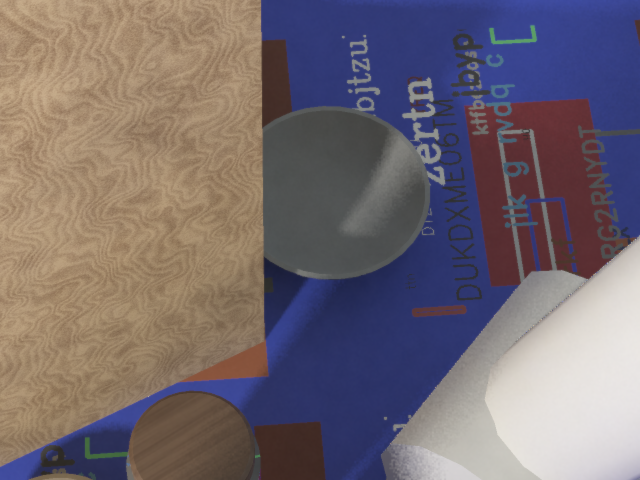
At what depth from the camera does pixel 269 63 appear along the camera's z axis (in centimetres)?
106.1

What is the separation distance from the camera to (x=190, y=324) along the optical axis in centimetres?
90.2

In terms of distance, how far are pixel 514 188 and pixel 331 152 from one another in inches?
4.43

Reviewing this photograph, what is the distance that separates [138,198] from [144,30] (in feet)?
0.400

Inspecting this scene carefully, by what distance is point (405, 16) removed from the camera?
108.1cm

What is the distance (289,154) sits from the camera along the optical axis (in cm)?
101.5

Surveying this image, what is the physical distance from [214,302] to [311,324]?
96 millimetres

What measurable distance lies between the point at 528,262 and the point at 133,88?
1.220 ft

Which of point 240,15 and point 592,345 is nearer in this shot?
point 592,345

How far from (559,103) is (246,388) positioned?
272 mm

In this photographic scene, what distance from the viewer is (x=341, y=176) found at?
1018mm

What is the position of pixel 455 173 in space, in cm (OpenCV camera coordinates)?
(8.2, -4.0, 102.6)

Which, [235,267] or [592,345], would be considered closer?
[592,345]

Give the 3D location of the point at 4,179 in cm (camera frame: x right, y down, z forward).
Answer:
(-13.0, -2.5, 70.0)

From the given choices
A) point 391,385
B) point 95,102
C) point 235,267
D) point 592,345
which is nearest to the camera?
point 592,345

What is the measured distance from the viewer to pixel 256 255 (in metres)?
0.874

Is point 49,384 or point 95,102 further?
point 49,384

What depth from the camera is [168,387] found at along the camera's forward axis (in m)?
0.954

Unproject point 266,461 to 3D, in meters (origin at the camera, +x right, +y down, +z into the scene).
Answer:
(-0.029, 0.122, 0.934)

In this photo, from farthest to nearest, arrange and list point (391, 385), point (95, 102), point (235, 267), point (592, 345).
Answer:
1. point (391, 385)
2. point (235, 267)
3. point (95, 102)
4. point (592, 345)

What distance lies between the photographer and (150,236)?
2.629 feet

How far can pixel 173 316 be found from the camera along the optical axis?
0.884 m

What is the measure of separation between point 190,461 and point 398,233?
0.866ft
